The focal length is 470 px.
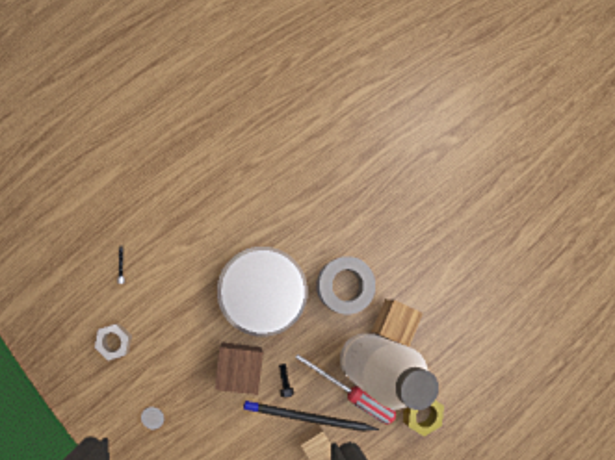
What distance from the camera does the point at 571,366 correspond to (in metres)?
0.51

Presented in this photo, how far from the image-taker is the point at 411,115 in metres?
0.52

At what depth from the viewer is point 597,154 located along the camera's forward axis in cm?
55.4

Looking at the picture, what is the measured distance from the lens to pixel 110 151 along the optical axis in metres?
0.46

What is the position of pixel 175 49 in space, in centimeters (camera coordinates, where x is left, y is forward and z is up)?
(14.0, 48.7, 20.4)

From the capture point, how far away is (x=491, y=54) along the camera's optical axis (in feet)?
1.79

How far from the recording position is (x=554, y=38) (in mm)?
567

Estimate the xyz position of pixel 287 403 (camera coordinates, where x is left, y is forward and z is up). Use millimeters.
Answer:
(19, 459, -176)

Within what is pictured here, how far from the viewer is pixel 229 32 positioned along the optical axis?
0.50m

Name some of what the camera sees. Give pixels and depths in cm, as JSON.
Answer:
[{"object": "block", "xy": [314, 444], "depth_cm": 43.3}, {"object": "screwdriver", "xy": [359, 397], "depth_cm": 45.3}, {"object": "bolt", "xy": [285, 383], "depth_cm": 45.3}, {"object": "nut", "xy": [106, 349], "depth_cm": 42.7}, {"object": "bottle", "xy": [389, 371], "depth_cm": 34.8}, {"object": "cube", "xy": [238, 368], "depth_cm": 41.7}]

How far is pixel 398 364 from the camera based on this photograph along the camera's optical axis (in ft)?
1.14
